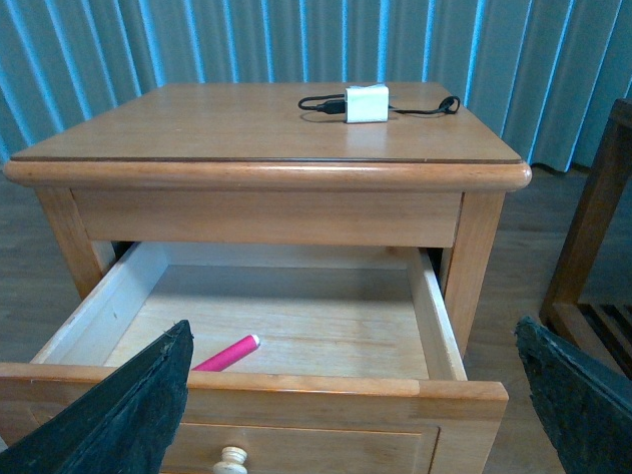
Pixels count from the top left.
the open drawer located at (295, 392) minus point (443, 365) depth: -99 mm.
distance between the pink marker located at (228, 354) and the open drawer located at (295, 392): 183 mm.
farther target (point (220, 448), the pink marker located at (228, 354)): The pink marker located at (228, 354).
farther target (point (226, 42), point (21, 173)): Point (226, 42).
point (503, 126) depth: 1524 mm.
